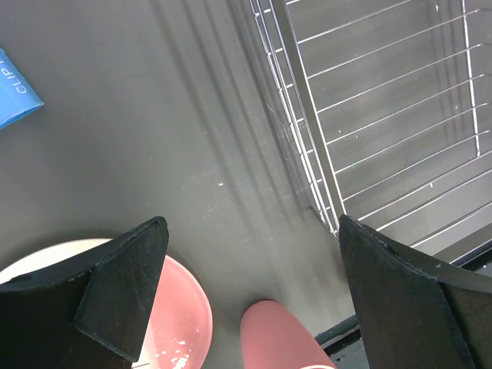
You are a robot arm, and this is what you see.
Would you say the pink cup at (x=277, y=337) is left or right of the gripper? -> Confirmed: right.
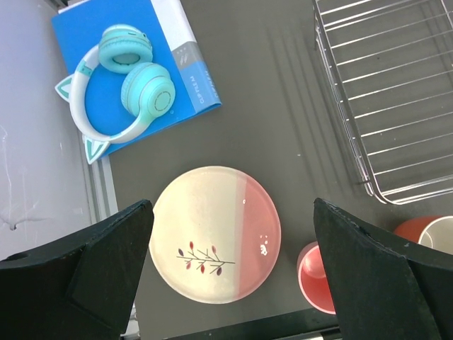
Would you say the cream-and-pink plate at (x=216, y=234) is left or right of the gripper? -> Confirmed: left.
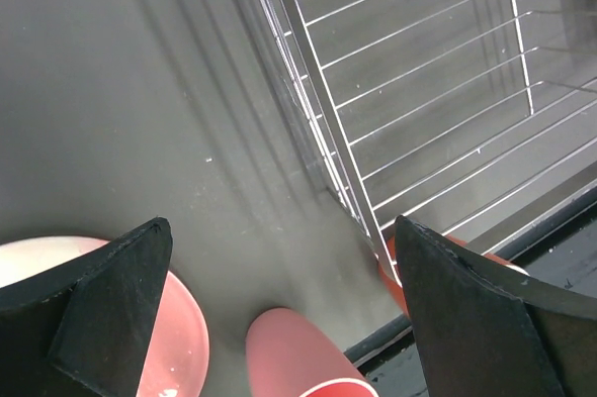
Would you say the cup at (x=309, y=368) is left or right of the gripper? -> Confirmed: right.
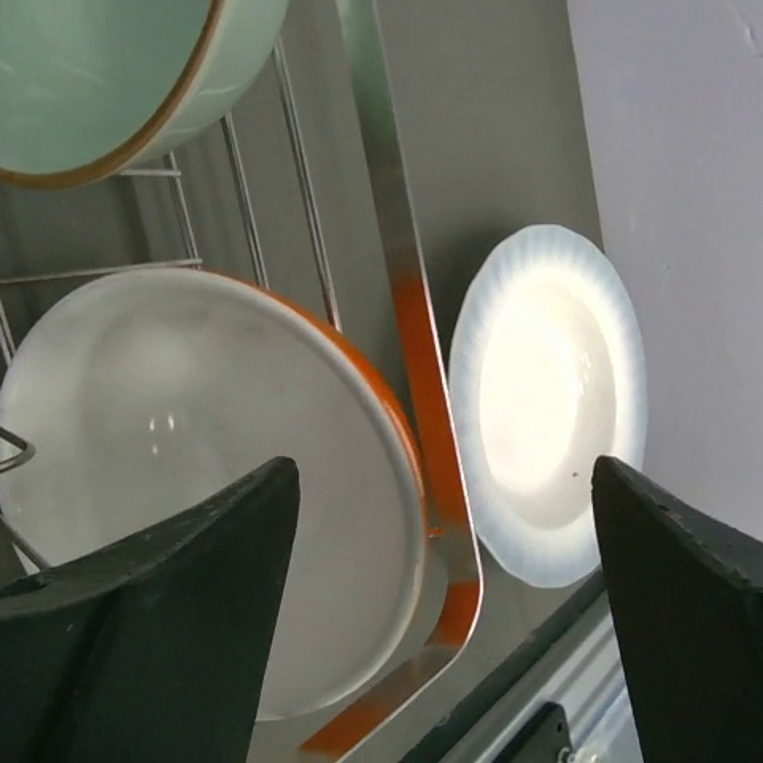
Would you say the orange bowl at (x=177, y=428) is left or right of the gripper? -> Confirmed: left.
